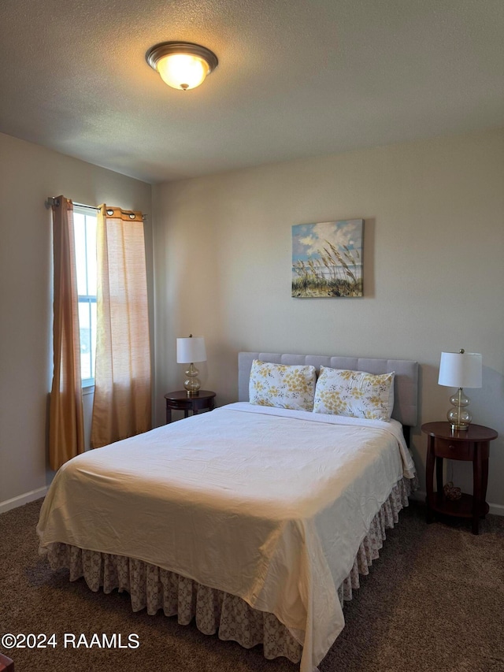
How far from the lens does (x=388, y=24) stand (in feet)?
6.55

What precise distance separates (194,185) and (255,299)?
1.29 m

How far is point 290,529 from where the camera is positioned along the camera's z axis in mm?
1811

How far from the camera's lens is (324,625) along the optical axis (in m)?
1.74

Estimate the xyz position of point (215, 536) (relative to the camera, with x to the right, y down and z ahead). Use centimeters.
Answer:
(-15, 85, 193)

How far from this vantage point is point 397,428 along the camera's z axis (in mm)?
3191

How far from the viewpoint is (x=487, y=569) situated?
2547mm

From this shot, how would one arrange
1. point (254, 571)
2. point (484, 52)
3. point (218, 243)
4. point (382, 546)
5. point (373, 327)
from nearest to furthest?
point (254, 571)
point (484, 52)
point (382, 546)
point (373, 327)
point (218, 243)

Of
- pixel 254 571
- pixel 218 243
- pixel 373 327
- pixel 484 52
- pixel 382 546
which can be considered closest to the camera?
pixel 254 571

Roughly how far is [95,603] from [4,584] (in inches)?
21.3

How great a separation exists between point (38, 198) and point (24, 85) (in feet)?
3.63

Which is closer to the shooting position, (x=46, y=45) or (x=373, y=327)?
(x=46, y=45)

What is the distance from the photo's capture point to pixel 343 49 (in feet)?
7.18

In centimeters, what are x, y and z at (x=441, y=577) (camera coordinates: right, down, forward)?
(102, 130, 247)

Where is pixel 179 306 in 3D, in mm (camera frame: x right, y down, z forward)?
(-729, -292, 4574)

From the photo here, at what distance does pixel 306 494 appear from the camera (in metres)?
2.00

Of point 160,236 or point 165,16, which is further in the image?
point 160,236

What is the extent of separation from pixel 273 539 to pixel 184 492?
47cm

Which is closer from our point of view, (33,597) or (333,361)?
(33,597)

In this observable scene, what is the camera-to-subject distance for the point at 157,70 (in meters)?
2.28

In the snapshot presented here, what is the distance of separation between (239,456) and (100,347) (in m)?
2.01

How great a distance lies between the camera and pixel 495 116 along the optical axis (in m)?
2.96

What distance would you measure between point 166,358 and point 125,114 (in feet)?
7.94
